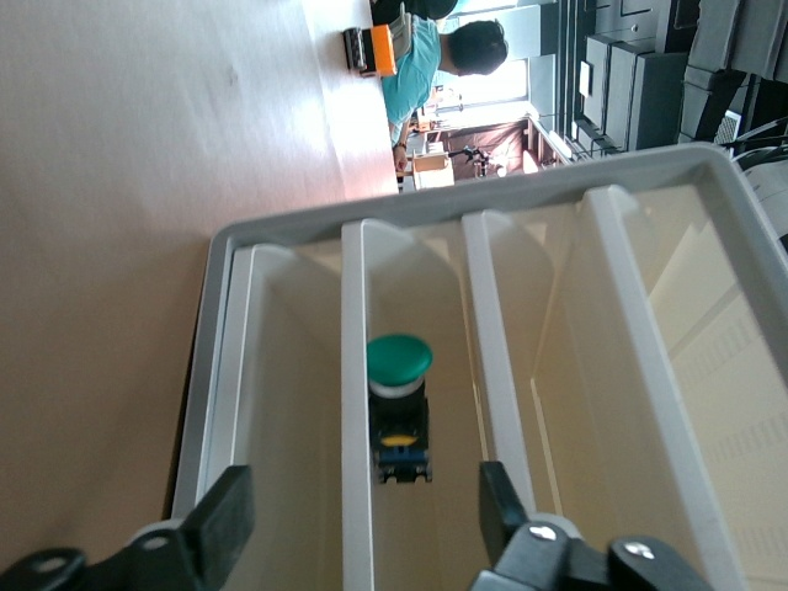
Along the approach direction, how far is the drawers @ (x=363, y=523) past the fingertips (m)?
0.029 m
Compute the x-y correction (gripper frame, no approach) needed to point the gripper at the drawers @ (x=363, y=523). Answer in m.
Left by 0.004 m, down by 0.033 m
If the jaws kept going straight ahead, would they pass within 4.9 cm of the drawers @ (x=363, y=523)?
Yes
